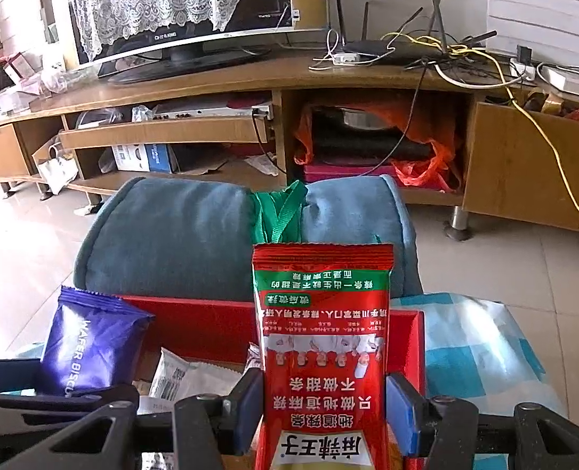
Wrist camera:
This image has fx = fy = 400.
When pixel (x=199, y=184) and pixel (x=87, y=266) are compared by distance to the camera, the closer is pixel (x=87, y=266).
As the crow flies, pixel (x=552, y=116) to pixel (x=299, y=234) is 21 inches.
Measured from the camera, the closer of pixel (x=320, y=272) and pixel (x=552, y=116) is pixel (x=320, y=272).
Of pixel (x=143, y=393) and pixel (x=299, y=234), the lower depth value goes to pixel (x=143, y=393).
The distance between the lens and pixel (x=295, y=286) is 6 inches.
